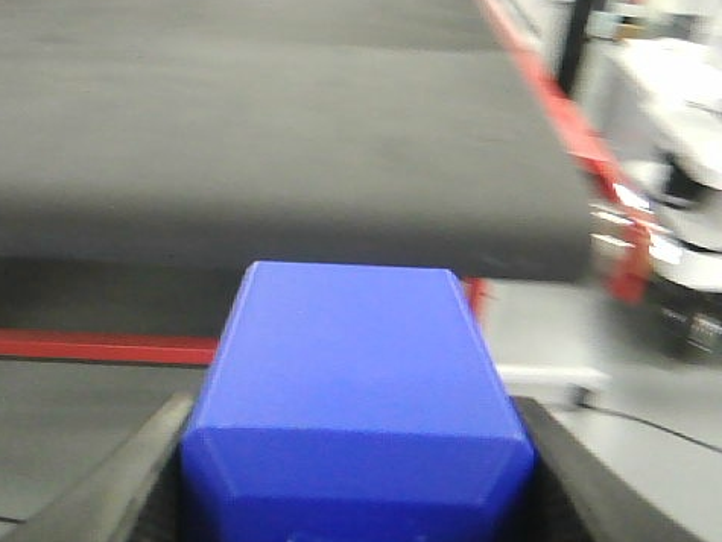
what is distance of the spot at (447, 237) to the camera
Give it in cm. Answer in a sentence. The camera is 74 cm from the spot at (447, 237).
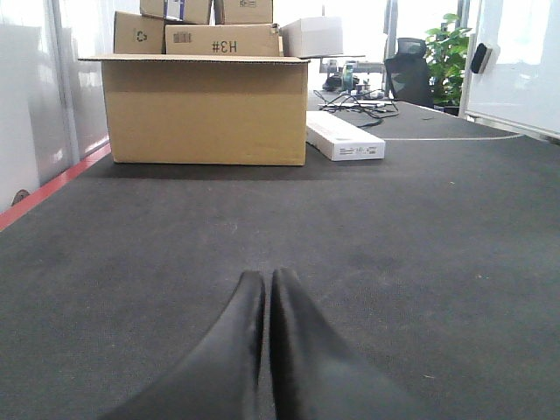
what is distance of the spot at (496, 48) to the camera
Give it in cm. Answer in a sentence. The camera is 163 cm from the spot at (496, 48).
